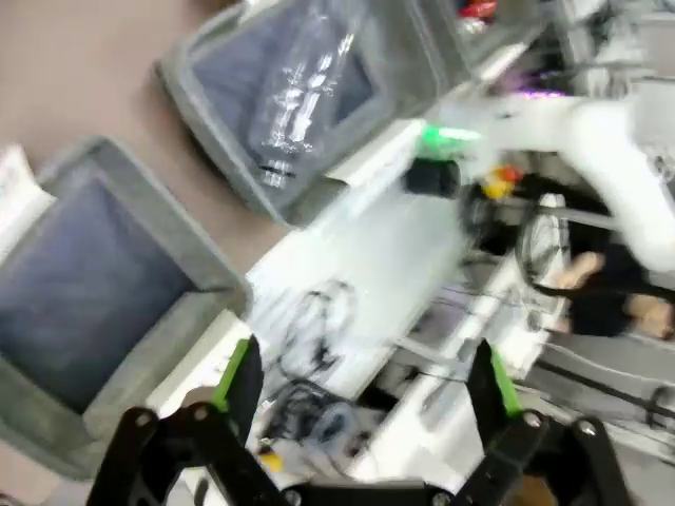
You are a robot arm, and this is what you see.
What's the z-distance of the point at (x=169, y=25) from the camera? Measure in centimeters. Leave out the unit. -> 33.5
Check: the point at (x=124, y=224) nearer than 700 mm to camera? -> Yes.
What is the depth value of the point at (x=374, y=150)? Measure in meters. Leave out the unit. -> 0.446
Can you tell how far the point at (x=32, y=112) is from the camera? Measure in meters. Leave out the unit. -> 0.258
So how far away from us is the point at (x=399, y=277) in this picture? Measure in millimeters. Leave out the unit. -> 764
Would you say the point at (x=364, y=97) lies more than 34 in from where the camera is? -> No.
